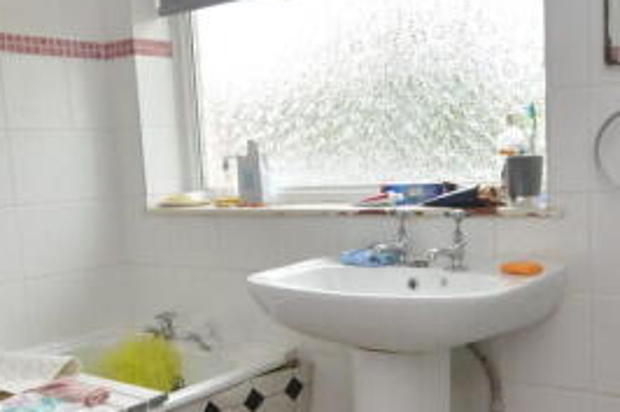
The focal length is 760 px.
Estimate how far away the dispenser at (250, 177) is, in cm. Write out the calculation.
Edges: (248, 141), (252, 206)
True size ~ 18.2 cm
Size in the image = sqrt((252 - 248)**2 + (206 - 141)**2) = 65 px
Distance from the camera = focal length * true size / size in the image = 760 * 18.2 / 65 = 212.8 cm
